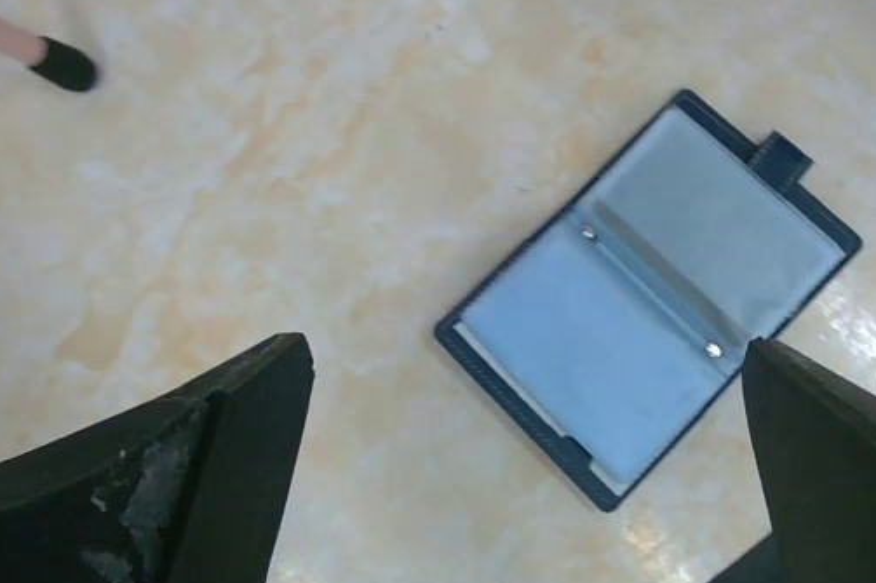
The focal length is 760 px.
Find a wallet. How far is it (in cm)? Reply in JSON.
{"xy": [680, 260], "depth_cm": 31.3}
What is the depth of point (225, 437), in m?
0.109
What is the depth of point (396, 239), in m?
0.336
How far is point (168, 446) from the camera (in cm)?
9.2
